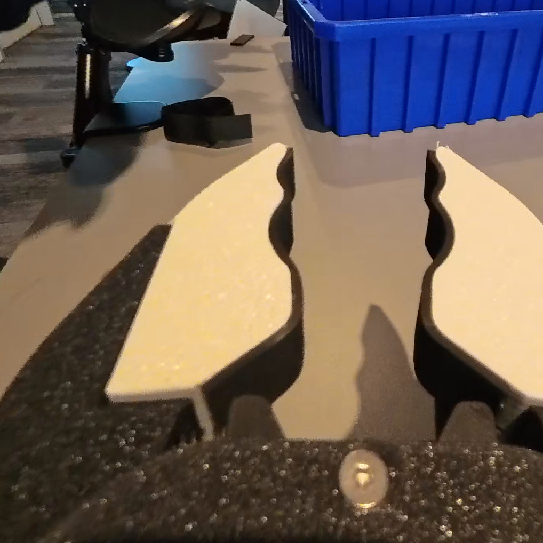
### Depth to the bin at pixel (501, 63), please.
Depth: 31.6 centimeters.

### What's the depth of the spot at (337, 324) in this frame?
About 22.3 centimeters from the camera.

### Estimate the camera's range to the spot at (60, 9).
It's roughly 385.8 centimeters from the lens.

### Quick one: depth of the spot at (0, 223)?
Close to 164.2 centimeters.

### What's farther from the viewpoint: the spot at (60, 381) or the spot at (245, 72)?
The spot at (245, 72), I'd say.

### Need depth of the spot at (218, 291) from the camera.
Its depth is about 8.4 centimeters.

### Could you estimate how far the spot at (247, 85) is from the camera?
The camera is 46.3 centimeters from the spot at (247, 85).

